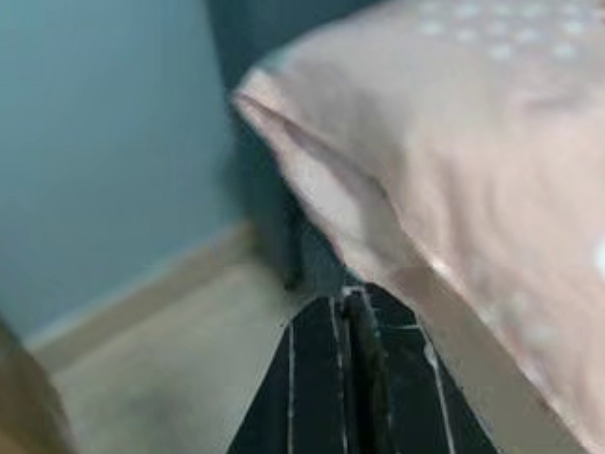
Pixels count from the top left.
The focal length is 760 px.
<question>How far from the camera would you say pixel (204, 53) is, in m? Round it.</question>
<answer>0.75 m</answer>
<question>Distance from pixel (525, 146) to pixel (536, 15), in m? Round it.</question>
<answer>0.11 m</answer>
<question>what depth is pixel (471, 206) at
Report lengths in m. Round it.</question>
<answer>0.43 m</answer>
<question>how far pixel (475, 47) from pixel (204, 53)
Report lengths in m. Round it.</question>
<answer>0.34 m</answer>
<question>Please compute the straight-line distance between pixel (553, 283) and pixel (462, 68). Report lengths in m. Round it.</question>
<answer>0.15 m</answer>
